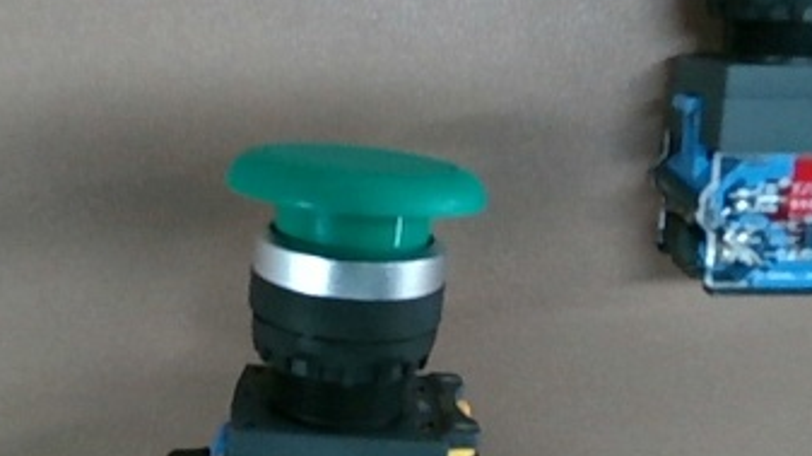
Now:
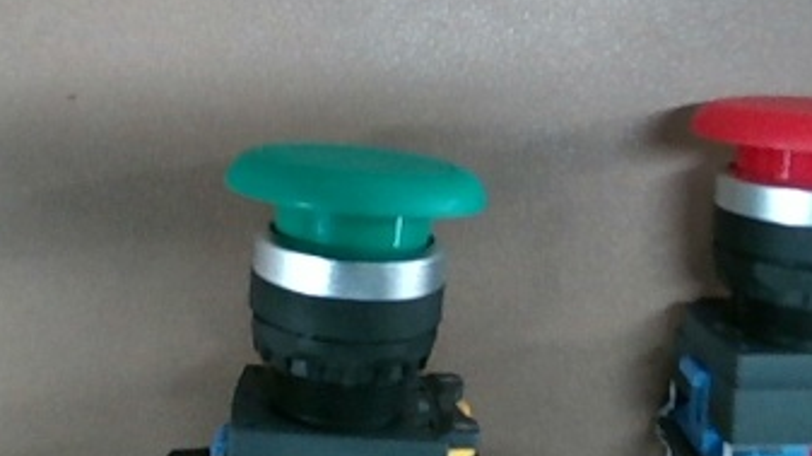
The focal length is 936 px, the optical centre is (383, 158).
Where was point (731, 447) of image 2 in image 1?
[719, 155]
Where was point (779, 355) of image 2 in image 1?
[766, 67]
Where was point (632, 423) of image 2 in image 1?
[629, 175]
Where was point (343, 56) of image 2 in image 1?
out of view
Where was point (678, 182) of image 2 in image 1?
out of view
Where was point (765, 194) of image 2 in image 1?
out of view
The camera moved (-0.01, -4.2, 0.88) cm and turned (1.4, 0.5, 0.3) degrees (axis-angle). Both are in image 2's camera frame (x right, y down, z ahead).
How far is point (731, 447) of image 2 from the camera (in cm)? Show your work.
In image 1: (719, 155)
Lens distortion: small
Without the rotation = (719, 155) rotated by (-1.4, -0.5, -0.3) degrees = (710, 176)
Shift in y = 176 - 447 = -271 px
Pixels from centre = 176 - 158 = 18 px
Depth = (focal length * move down - pixels from centre * move ahead) / shift = (936 * (-4.2) - 18 * 0.88) / (-271) = (-3931.2 - 15.84) / (-271) = -3947.04 / (-271) = 14.6 cm
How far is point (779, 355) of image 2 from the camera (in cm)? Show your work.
In image 1: (766, 67)
Lens distortion: small
Without the rotation = (766, 67) rotated by (-1.4, -0.5, -0.3) degrees = (755, 88)
Shift in y = 88 - 355 = -267 px
Pixels from centre = 88 - 158 = -70 px
Depth = (focal length * move down - pixels from centre * move ahead) / shift = (936 * (-4.2) - (-70) * 0.88) / (-267) = (-3931.2 - (-61.6)) / (-267) = -3869.6 / (-267) = 14.5 cm
